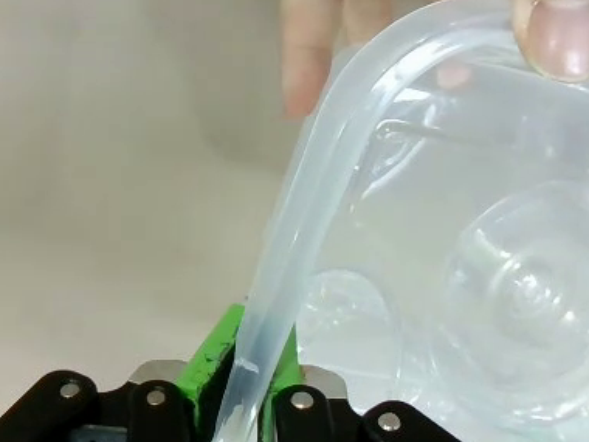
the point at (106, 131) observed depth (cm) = 28.6
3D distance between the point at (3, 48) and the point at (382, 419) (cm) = 25.4
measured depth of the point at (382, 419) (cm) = 10.9
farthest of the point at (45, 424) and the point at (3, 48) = point at (3, 48)
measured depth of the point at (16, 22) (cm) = 25.0
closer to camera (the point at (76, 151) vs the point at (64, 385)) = point at (64, 385)
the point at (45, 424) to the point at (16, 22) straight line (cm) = 23.0
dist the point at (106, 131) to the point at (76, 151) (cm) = 2.0
